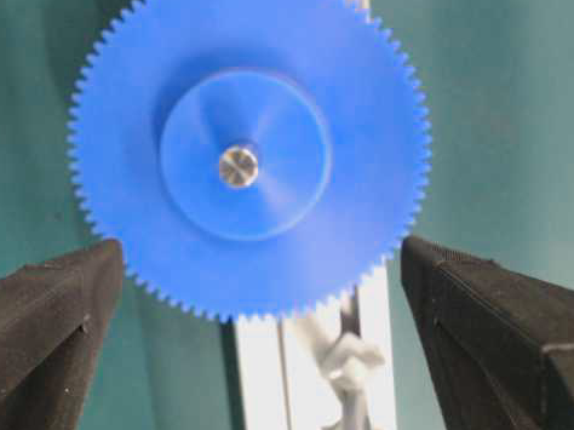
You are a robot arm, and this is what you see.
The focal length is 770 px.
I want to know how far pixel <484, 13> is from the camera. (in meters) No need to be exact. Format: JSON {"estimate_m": 0.30}
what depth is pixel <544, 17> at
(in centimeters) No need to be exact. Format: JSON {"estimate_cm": 30}
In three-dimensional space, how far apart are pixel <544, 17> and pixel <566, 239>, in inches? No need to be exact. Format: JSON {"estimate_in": 4}
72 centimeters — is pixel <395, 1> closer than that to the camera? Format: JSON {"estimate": true}
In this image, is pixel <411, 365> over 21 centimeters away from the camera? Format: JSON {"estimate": true}
